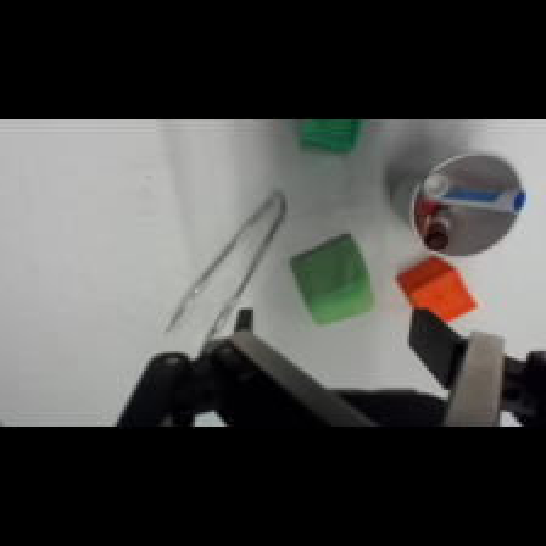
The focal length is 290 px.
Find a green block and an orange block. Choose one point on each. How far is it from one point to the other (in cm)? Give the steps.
Green block: at (332, 279), depth ≈ 35.8 cm
Orange block: at (435, 288), depth ≈ 34.2 cm
Gap across the image ≈ 11.6 cm
Depth gap = 35.8 - 34.2 = 1.6 cm
Straight-line distance = sqrt(gap across the image^2 + depth gap^2) = sqrt(11.6^2 + 1.6^2) = 11.7 cm
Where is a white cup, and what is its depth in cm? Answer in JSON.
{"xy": [469, 201], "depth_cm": 27.4}
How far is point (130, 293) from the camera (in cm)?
41.6
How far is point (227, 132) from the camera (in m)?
0.347
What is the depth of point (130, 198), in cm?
37.6
